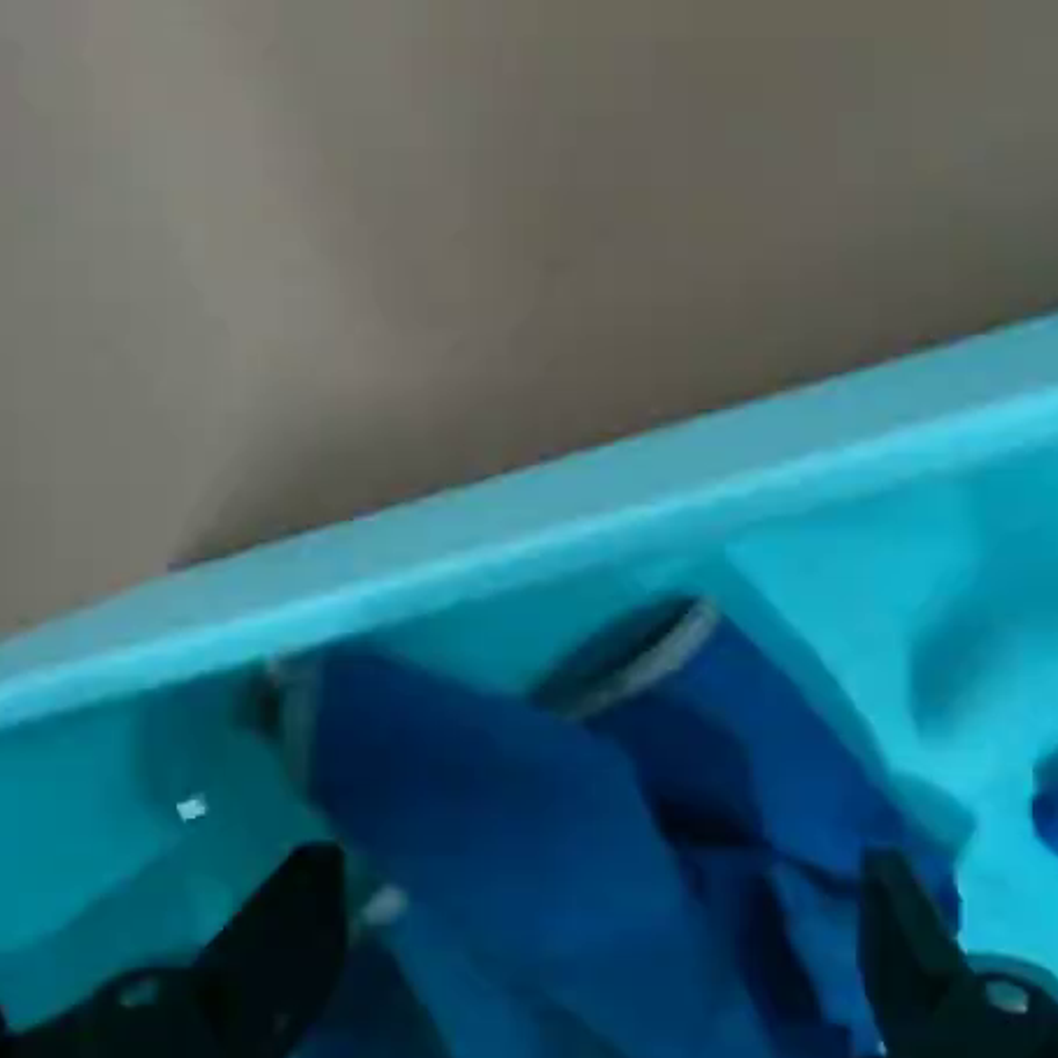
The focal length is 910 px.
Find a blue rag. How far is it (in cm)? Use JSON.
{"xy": [628, 866], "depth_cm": 15.1}
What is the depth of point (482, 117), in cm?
15.0
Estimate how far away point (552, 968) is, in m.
0.150
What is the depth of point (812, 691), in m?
0.173
